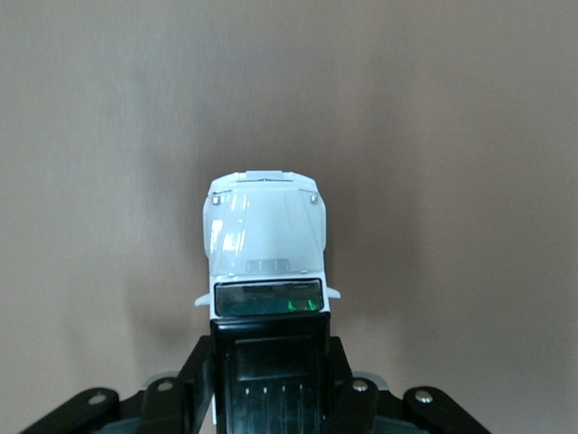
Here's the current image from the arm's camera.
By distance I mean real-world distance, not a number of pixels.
- dist point (346,349) to point (554,326): 12 centimetres.
- range point (480,154) to point (230,359): 15 centimetres.
- point (230,359) camera range: 13 centimetres.
- point (554,326) vs point (197,185) farther: Point (554,326).
- Euclidean point (391,373)–point (197,185): 14 centimetres.
- point (346,349) camera range: 18 centimetres.
